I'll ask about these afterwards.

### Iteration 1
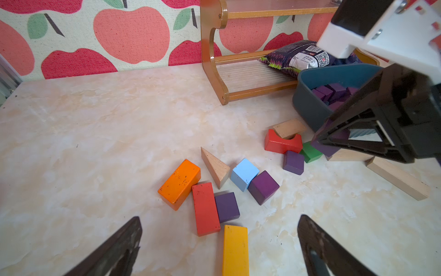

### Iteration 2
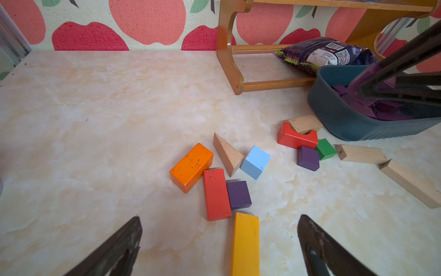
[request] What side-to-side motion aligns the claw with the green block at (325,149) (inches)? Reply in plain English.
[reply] Looks like 7.3in to the right.
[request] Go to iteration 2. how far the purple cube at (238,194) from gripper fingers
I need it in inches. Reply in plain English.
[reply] About 4.6in from the purple cube at (238,194).
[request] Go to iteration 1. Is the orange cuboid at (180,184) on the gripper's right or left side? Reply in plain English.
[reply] That's left.
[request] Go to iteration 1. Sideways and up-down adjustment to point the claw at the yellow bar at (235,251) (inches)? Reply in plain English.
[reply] The move is 0.8in to the right and 4.2in down.
